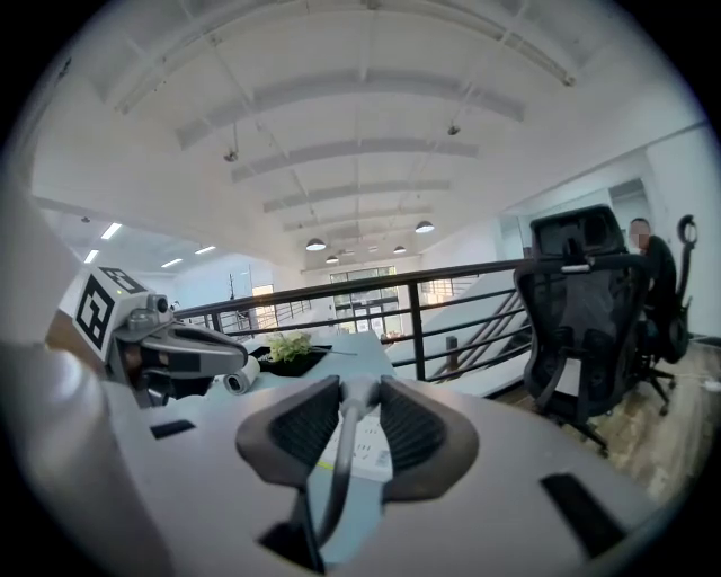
<question>Say the depth of the spot at (457,204). Report lengths in meters. Roughly is fine. Digits only.</question>
<answer>4.1</answer>
<question>Next: depth of the spot at (426,168) minus depth of the grey plug located at (356,392). Report lengths in meters. Roughly is fine. Digits only.</question>
<answer>3.4</answer>
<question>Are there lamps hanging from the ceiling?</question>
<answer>Yes, several dome-shaped lamps hang from the ceiling.</answer>
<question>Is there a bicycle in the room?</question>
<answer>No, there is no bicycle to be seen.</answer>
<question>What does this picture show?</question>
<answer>A fisheye view from a gripper holding a grey cable over a white power strip on a table, with another gripper device on the left, a black railing, office chairs and a person in a bright, white-walled building.</answer>
